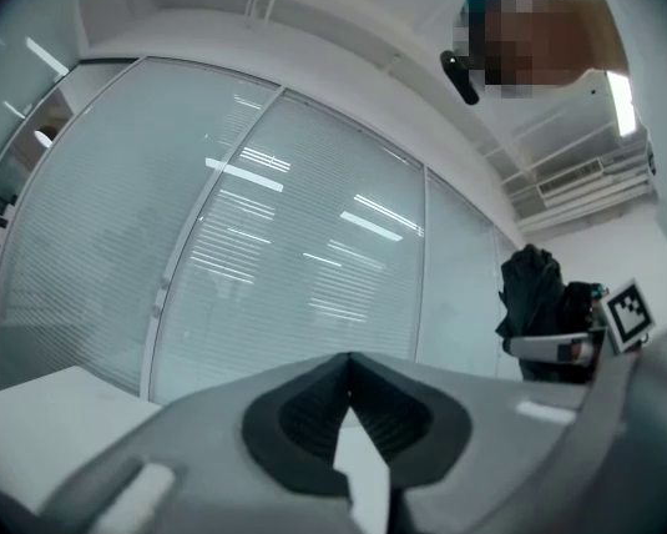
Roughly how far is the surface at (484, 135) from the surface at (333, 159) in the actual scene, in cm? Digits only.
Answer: 268.7
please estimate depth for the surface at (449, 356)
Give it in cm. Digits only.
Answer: 116.0
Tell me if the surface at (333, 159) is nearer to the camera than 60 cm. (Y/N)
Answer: N
